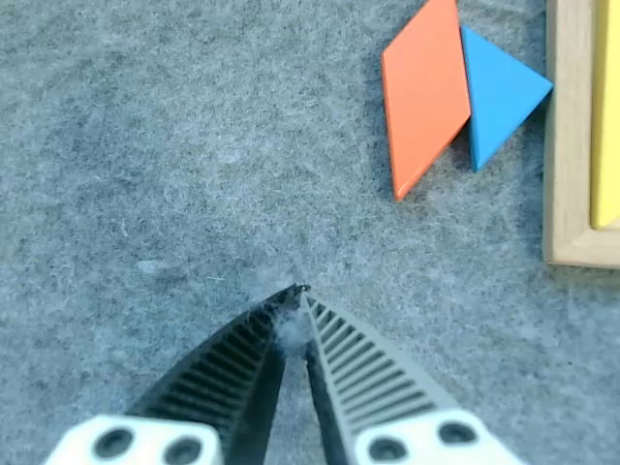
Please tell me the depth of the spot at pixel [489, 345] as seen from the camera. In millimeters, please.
About 129 millimeters.
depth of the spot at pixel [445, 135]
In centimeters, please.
Roughly 13.1 centimeters.
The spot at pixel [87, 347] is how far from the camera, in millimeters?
Roughly 150 millimeters.
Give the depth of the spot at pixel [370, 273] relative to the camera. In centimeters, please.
Somewhere near 13.8 centimeters.
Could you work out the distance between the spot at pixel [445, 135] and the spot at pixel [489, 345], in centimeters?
roughly 6.4 centimeters
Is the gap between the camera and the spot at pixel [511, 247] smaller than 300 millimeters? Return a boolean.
True
